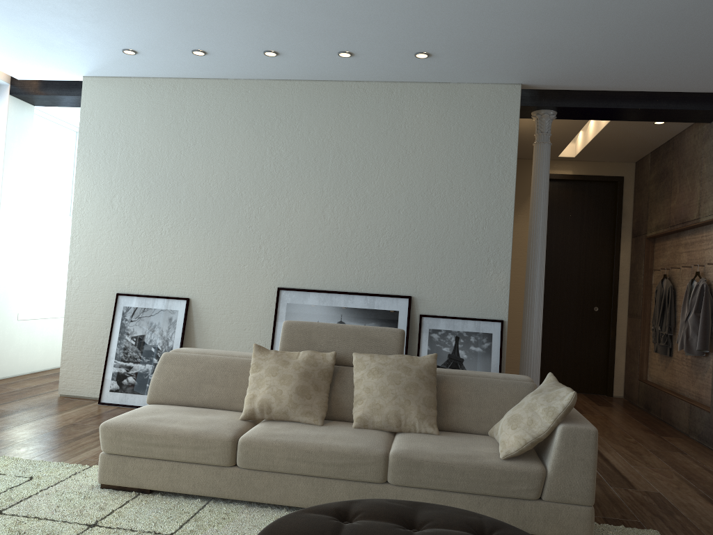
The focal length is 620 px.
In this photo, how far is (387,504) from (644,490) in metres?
2.44

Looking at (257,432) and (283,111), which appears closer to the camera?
(257,432)

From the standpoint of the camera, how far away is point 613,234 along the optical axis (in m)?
7.97

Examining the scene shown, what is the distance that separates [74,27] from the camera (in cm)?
465

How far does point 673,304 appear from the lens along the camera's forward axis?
6.50 meters

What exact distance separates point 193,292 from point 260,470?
271 cm

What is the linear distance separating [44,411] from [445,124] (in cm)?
412

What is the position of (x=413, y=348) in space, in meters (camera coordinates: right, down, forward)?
(0.49, 0.69, 5.29)

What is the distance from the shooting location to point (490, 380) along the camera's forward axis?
369 centimetres

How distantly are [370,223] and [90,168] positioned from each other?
2695mm

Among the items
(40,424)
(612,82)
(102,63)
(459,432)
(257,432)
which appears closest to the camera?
(257,432)

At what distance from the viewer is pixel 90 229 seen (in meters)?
5.74

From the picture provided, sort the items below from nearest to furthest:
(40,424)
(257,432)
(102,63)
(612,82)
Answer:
(257,432), (40,424), (612,82), (102,63)

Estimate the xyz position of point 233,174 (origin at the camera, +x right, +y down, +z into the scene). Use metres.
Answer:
(-1.11, -0.84, 5.57)

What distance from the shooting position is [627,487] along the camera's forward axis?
4.02 meters

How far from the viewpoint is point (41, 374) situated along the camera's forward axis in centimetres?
680

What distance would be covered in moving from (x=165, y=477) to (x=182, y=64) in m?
3.55

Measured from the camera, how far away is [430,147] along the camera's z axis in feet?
17.5

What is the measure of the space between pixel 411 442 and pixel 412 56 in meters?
2.98

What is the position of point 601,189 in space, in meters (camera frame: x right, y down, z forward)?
(3.19, -1.02, 8.02)

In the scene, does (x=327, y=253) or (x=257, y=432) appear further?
(x=327, y=253)

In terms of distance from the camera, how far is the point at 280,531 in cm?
208

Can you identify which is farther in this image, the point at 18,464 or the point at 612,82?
the point at 612,82
